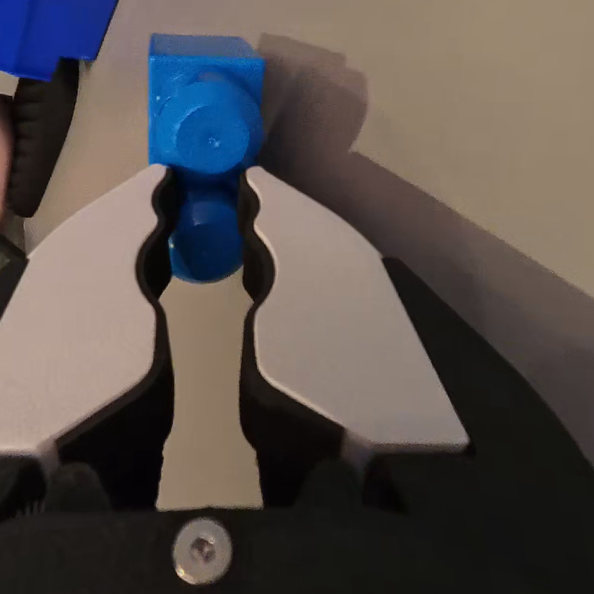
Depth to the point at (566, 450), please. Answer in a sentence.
The distance between the lens and the point at (566, 450) is 7.5 centimetres.

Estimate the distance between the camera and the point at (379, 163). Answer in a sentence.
From the viewpoint of this photo, the point at (379, 163) is 13.9 centimetres away.

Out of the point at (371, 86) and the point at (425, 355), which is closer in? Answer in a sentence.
Of the point at (425, 355) and the point at (371, 86), the one nearer the lens is the point at (425, 355).

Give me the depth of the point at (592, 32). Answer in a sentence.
The z-distance from the camera to the point at (592, 32) is 10.0 centimetres.

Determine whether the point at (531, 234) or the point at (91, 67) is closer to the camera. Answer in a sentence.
Between the point at (531, 234) and the point at (91, 67), the one closer to the camera is the point at (531, 234).

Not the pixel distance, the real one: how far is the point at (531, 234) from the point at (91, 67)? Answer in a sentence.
A straight line from the point at (531, 234) to the point at (91, 67) would be 31.2 centimetres long.

